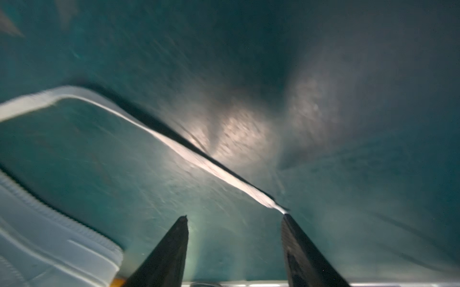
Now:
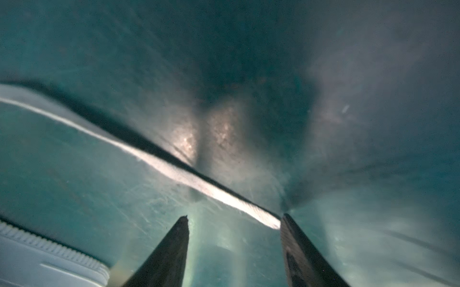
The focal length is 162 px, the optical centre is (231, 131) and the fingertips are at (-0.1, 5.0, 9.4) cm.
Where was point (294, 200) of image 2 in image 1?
[284, 182]
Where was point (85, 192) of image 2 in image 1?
[116, 174]
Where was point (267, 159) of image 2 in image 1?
[262, 146]
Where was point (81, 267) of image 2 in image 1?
[100, 246]
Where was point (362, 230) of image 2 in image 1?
[341, 210]
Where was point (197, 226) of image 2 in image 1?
[204, 206]
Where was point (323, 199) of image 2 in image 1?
[306, 181]
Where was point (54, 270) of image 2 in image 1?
[79, 246]
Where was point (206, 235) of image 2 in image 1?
[211, 215]
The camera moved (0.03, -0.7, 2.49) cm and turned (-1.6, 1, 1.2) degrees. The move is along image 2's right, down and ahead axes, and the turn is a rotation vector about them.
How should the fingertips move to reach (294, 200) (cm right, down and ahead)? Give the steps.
Same point in image 1: (284, 182)
Lens distortion: small
Without the rotation = (284, 182) rotated by (1.6, -1, -1.2) degrees = (281, 176)
Disparity in y = 176 - 200 = -24 px
Pixels from centre = 176 - 131 = 45 px
Depth = (focal length × move down - pixels from centre × move ahead) / disparity = (162 × (-0.7) - 45 × 2.49) / (-24) = (-113.4 - 112.05) / (-24) = -225.45 / (-24) = 9.4 cm
Right of the camera ≈ 3.7 cm
Down from the camera ≈ 3.8 cm
Offset = (right, down, depth) - fingertips = (3.7, 3.8, 9.4) - (-0.1, 5.0, 9.4) = (3.8, -1.2, 0.0) cm
Would closing now pinch that exact spot? maybe
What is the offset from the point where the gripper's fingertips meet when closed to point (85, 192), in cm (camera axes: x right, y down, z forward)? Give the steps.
Same point in image 1: (116, 174)
Lens distortion: small
Without the rotation = (116, 174) rotated by (1.6, -1, -1.2) degrees = (113, 172)
Disparity in x = 113 - 85 = 28 px
Pixels from centre = 113 - 231 = -118 px
Depth = (focal length × move right - pixels from centre × move ahead) / disparity = (162 × 0.03 - (-118) × 2.49) / 28 = (4.86 - (-293.82)) / 28 = 298.68 / 28 = 10.7 cm
Right of the camera ≈ -9.7 cm
Down from the camera ≈ 3.8 cm
Offset = (right, down, depth) - fingertips = (-9.7, 3.8, 10.7) - (-0.1, 5.0, 9.4) = (-9.6, -1.2, 1.3) cm
Would closing now pinch that exact spot? no
